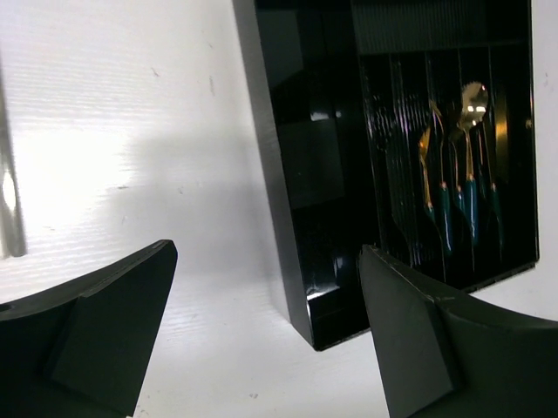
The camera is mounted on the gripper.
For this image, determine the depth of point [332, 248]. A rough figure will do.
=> The estimated depth of point [332, 248] from the camera is 14 inches.
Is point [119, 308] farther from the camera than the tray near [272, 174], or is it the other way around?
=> Given point [119, 308] and the tray near [272, 174], the farther one from the lens is the tray near [272, 174].
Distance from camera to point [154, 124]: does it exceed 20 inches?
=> no
